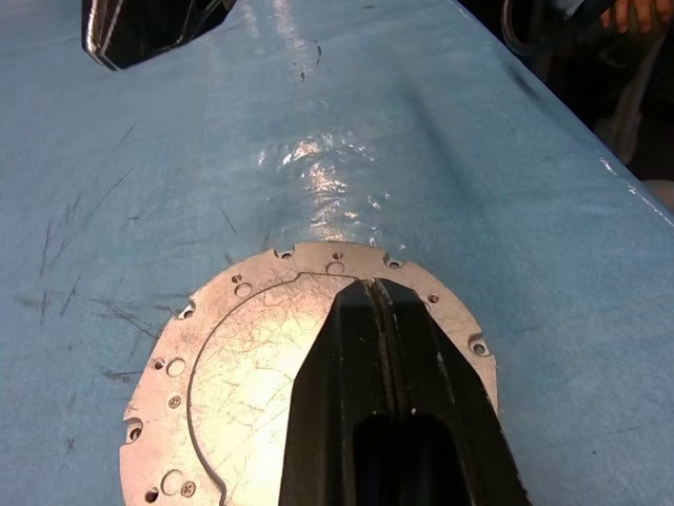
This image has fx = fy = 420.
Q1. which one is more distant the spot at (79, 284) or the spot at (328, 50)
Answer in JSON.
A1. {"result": "spot at (328, 50)"}

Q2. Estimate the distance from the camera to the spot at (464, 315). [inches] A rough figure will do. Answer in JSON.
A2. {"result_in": 4}

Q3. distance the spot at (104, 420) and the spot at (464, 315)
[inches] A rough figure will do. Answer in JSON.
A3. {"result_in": 5}

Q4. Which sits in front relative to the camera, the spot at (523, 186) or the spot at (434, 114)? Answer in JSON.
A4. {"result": "spot at (523, 186)"}

